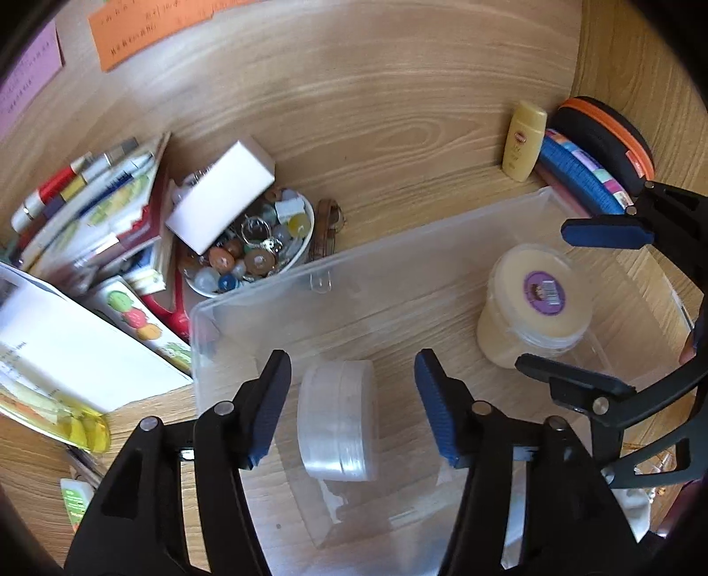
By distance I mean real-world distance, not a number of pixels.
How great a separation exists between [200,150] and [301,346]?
0.175 meters

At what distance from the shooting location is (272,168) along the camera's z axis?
0.162 m

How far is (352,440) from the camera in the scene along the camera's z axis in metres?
0.097

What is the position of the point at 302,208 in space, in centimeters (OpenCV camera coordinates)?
(-3.7, -5.6, 18.9)

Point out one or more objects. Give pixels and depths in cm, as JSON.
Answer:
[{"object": "frosted jar", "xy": [338, 419], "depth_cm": 9.9}]

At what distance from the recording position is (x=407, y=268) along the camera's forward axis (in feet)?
0.546

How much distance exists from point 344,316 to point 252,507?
15.8 cm

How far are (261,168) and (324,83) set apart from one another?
10.1cm

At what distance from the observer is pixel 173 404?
0.563ft

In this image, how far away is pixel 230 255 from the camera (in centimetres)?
16.4

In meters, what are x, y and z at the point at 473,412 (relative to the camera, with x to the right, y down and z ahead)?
(0.036, 0.039, 0.071)

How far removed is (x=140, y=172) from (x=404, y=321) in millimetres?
201

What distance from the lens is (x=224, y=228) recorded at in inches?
6.17

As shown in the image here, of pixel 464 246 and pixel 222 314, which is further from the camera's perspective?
pixel 464 246

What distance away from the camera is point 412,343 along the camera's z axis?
187 millimetres

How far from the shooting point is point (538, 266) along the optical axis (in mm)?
133

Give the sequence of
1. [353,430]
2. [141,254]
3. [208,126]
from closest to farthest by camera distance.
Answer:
[353,430] → [141,254] → [208,126]

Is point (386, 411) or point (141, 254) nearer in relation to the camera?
point (141, 254)
